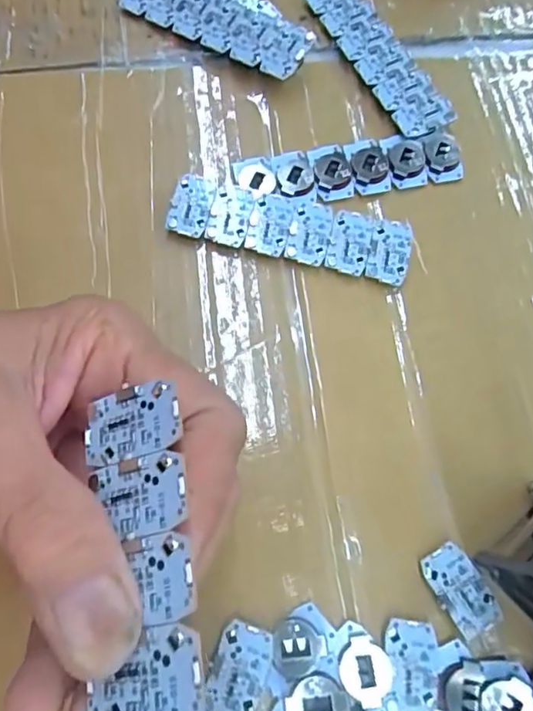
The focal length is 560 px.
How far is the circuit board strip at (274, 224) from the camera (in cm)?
25.0
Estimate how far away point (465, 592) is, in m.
0.20
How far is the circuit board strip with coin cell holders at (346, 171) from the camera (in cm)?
26.1
